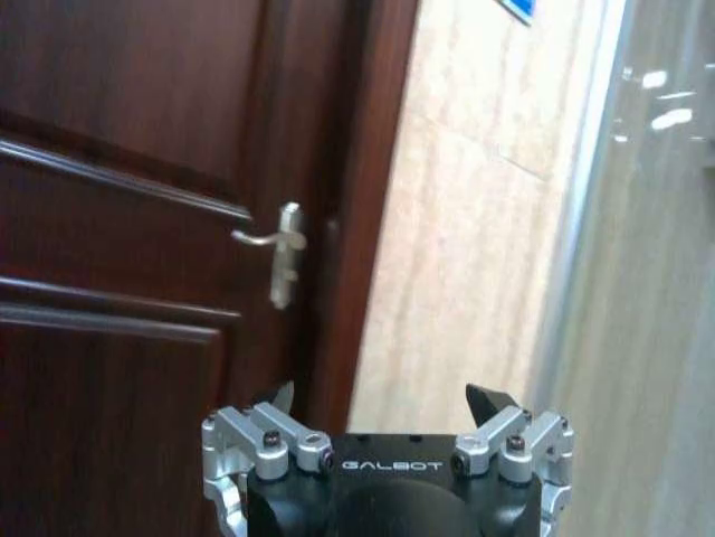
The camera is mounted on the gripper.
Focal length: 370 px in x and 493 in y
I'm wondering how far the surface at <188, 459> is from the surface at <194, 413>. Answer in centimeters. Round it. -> 7 centimeters.
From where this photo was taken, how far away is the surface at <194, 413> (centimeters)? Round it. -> 65 centimeters.
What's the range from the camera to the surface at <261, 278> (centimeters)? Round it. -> 67 centimeters.
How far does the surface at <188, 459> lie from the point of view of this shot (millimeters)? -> 655 millimeters.
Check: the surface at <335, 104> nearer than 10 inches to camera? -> No.
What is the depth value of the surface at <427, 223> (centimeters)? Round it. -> 70 centimeters.
